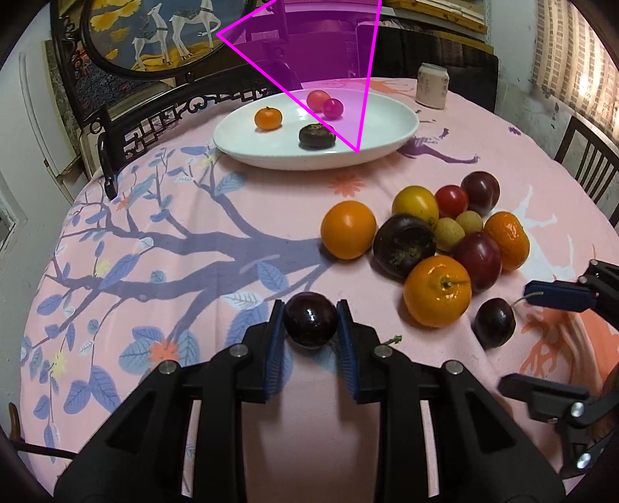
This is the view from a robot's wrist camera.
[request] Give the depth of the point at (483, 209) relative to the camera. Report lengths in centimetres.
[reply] 16.7
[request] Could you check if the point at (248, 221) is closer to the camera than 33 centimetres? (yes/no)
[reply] Yes.
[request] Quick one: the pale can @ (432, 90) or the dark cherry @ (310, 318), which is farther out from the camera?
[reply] pale can
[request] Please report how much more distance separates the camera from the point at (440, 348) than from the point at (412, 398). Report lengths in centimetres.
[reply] 5.9
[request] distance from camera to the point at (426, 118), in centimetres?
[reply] 31.9
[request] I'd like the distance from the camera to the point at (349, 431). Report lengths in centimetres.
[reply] 9.2
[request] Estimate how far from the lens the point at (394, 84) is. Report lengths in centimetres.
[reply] 48.3
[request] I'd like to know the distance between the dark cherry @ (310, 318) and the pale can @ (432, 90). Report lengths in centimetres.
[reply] 46.9
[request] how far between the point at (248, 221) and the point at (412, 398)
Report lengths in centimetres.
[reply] 17.0
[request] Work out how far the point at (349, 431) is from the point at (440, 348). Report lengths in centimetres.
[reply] 6.9
